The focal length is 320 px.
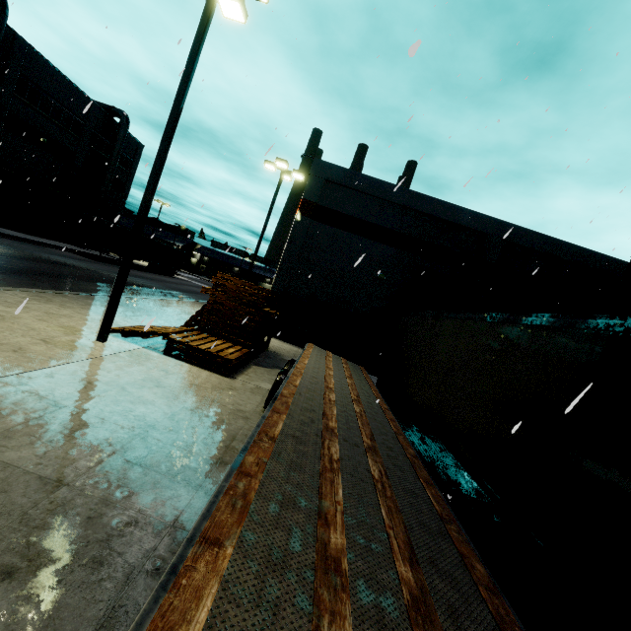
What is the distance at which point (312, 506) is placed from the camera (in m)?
2.26

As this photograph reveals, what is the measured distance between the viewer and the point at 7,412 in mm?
4277

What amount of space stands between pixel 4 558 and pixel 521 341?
6567 mm

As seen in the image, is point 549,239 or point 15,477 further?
point 549,239

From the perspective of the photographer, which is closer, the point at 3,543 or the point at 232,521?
the point at 232,521

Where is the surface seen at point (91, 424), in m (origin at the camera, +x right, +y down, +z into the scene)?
(-3.31, 1.61, 4.65)

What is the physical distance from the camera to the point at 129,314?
1230 cm

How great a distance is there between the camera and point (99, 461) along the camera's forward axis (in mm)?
3961

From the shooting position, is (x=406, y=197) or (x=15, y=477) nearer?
(x=15, y=477)

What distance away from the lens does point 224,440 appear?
5.50m

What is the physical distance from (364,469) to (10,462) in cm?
388

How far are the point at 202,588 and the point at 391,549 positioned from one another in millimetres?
1361

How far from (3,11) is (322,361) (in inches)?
1338

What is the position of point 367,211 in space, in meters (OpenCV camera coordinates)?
(3.10, -6.22, 18.88)

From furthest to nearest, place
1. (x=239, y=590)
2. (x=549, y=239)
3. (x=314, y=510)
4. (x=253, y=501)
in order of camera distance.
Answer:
(x=549, y=239) → (x=314, y=510) → (x=253, y=501) → (x=239, y=590)

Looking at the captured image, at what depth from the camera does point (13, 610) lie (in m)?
2.24

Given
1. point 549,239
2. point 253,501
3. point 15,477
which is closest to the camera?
point 253,501

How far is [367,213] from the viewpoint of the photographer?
61.9 feet

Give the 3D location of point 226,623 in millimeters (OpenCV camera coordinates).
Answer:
(-362, 1251, 1281)

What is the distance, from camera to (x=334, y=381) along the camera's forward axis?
6.67m

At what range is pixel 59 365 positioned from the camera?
6.13 meters

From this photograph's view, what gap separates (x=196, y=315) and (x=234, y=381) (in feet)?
12.8

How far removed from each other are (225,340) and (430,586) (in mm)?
9744
